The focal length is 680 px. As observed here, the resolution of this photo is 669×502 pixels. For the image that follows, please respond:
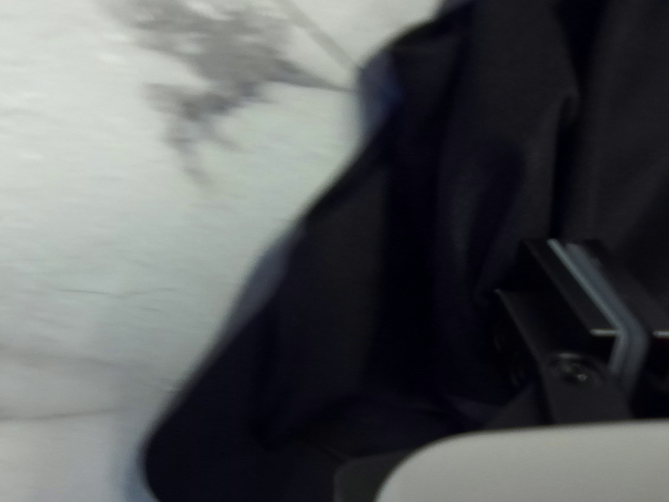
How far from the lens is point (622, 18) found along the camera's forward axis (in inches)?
8.07

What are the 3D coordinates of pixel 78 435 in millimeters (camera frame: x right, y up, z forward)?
(-78, -56, 201)

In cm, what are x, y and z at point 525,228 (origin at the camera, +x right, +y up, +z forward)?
(5.1, 0.6, 18.7)

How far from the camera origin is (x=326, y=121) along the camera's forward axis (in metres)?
0.209

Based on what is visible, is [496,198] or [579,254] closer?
[579,254]

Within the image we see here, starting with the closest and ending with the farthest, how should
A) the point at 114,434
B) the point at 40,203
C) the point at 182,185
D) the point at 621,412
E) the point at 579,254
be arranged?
the point at 621,412 < the point at 579,254 < the point at 40,203 < the point at 182,185 < the point at 114,434

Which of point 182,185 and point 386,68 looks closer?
point 182,185

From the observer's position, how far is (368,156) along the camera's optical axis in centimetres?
21.6

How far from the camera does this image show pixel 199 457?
21.4cm

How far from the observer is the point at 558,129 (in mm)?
193

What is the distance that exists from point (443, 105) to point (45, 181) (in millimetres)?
117

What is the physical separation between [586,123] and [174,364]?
5.59 inches

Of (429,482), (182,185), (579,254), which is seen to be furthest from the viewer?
(182,185)

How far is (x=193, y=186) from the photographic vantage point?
0.619 ft

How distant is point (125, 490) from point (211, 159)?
0.118 metres

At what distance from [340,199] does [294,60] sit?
4.4 centimetres

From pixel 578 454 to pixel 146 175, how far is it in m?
0.134

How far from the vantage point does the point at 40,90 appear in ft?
0.498

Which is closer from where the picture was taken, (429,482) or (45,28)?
(429,482)

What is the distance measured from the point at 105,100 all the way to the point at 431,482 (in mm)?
127

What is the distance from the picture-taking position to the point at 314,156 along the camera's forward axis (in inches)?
8.32

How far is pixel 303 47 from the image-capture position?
192mm

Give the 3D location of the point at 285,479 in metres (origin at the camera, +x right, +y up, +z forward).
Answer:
(-0.016, -0.074, 0.216)
